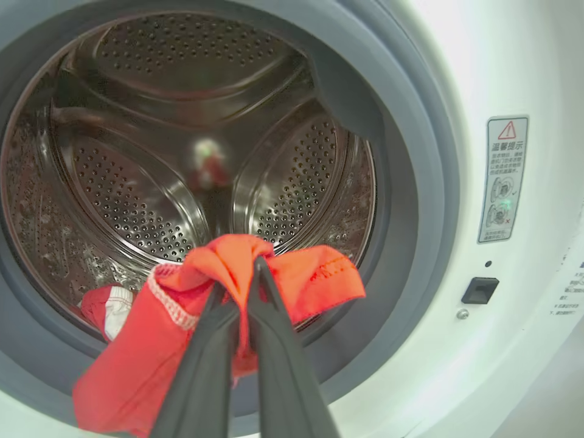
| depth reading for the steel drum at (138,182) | 19.1 inches |
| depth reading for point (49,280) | 9.7 inches |
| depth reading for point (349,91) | 7.3 inches |
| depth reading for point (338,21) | 5.4 inches |
